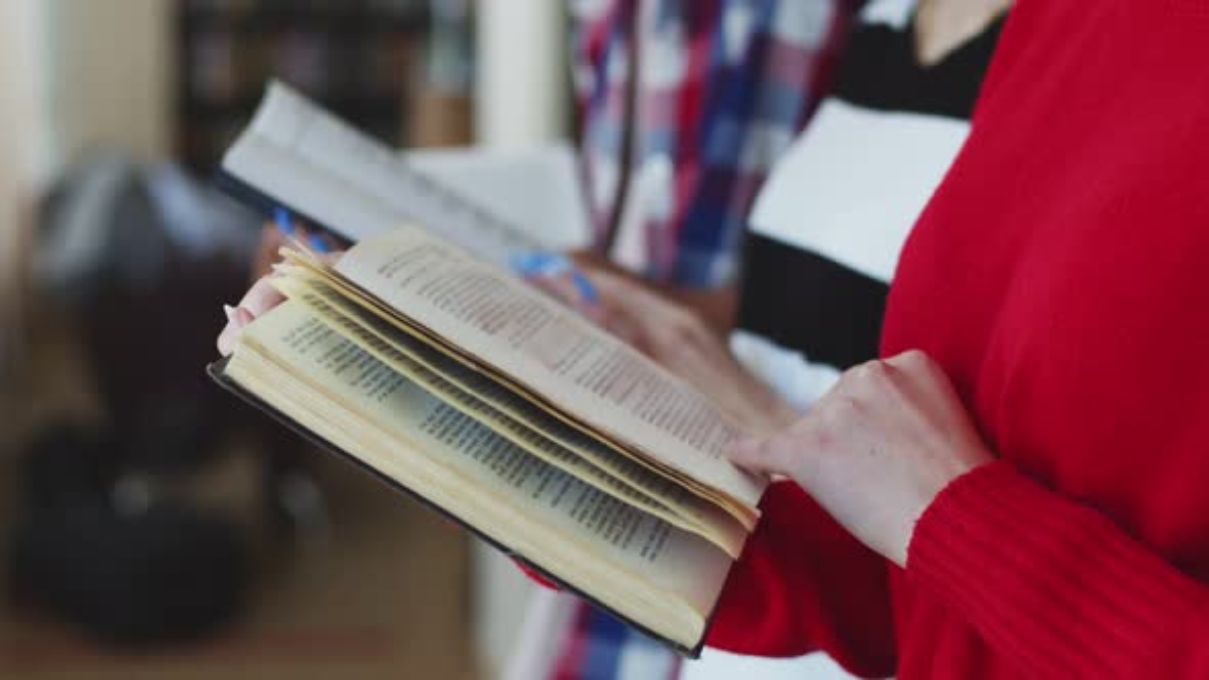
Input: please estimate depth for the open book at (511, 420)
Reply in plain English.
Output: The open book at (511, 420) lies at roughly 72.0 cm from the camera.
